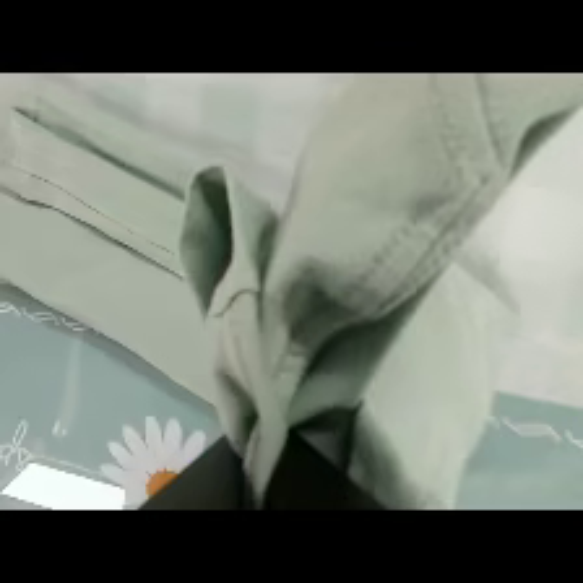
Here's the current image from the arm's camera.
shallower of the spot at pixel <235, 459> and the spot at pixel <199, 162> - The spot at pixel <235, 459>
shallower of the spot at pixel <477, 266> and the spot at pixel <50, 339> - The spot at pixel <477, 266>
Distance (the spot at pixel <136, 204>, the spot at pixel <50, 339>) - 13.1 centimeters
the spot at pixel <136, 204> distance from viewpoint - 40.4 centimeters
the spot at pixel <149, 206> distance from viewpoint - 40.1 centimeters
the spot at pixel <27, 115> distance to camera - 42.5 centimeters
